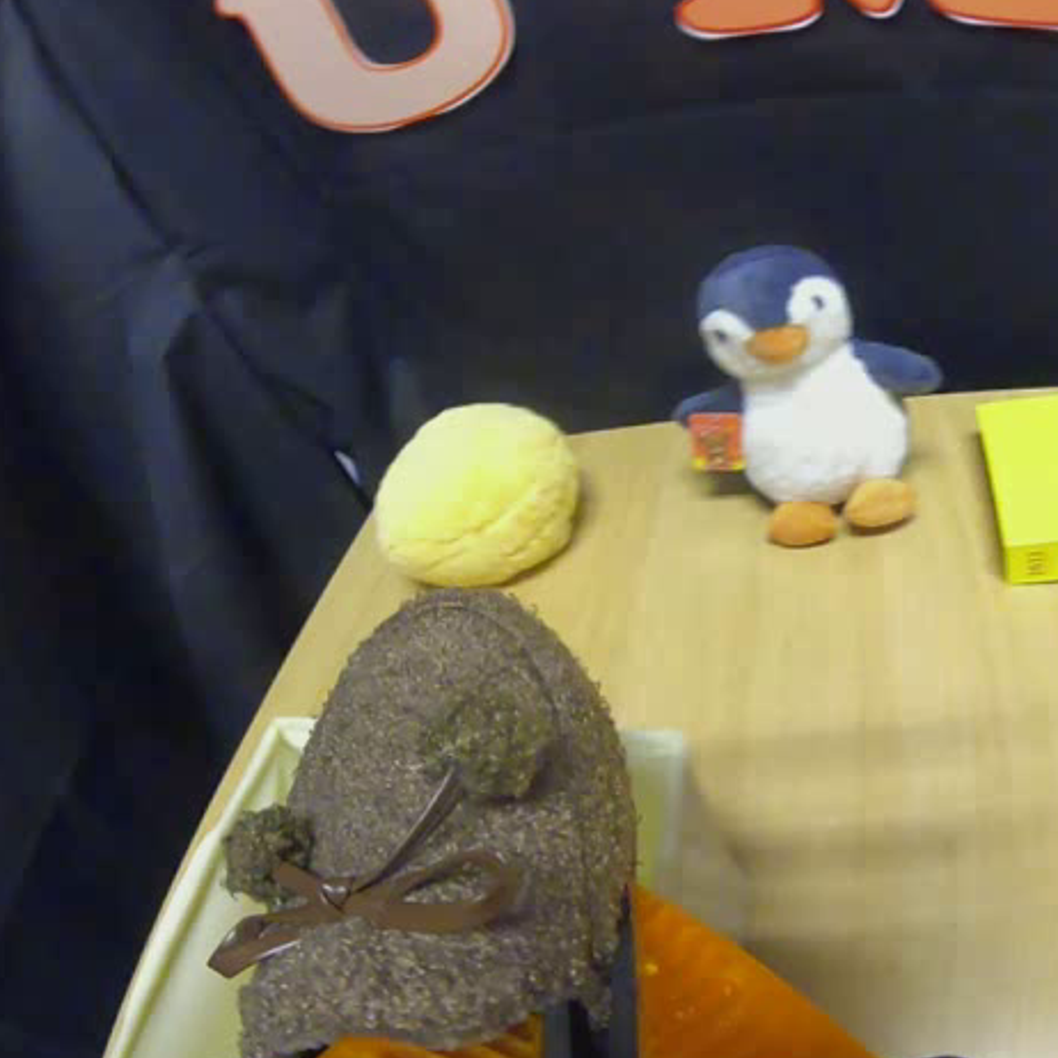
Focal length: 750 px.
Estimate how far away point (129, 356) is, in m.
0.765
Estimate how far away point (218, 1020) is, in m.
0.248
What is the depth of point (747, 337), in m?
0.447
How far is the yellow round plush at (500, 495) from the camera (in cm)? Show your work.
Real size ≈ 15.3 cm
Endpoints: (379, 495), (580, 495)
Size in pixels = 580 − 379 = 201 px
Depth = focal length × real size / size in pixels = 750 × 15.3 / 201 = 57.1 cm
